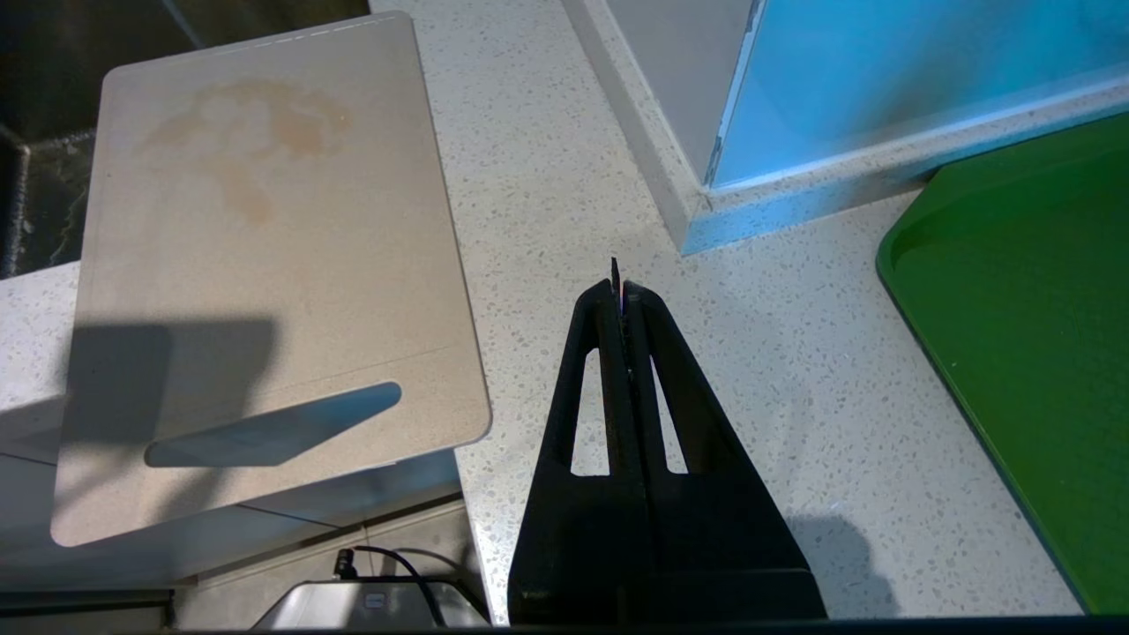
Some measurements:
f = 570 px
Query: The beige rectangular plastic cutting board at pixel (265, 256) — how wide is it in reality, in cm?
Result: Close to 25.8 centimetres.
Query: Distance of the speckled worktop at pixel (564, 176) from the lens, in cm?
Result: About 40.8 centimetres.
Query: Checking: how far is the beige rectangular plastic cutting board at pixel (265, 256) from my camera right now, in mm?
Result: Looks like 388 millimetres.
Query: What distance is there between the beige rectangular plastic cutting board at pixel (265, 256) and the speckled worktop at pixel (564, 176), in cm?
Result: My estimate is 21.6 centimetres.
